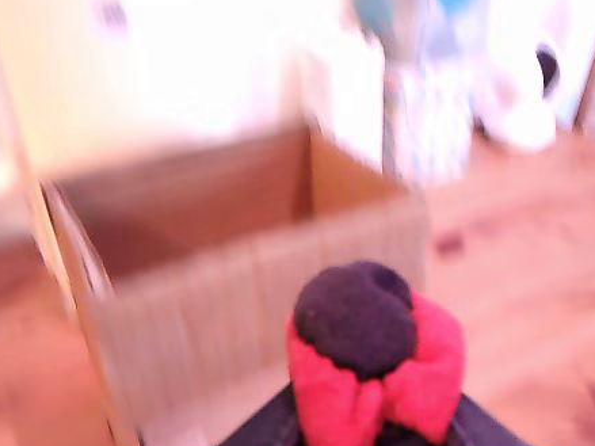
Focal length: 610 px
the surface at (424, 370) range from camera (cm): 9
depth at the surface at (247, 49) (cm): 61
closest to lens, the surface at (90, 46) or the surface at (339, 80): surface at (90, 46)
distance the surface at (90, 46) to the surface at (353, 133) (cm): 29
farther from lens, the surface at (366, 92) or the surface at (437, 414): surface at (366, 92)
viewer distance to the surface at (353, 133) (cm): 60
distance the surface at (339, 80) to the surface at (437, 414) (cm): 50
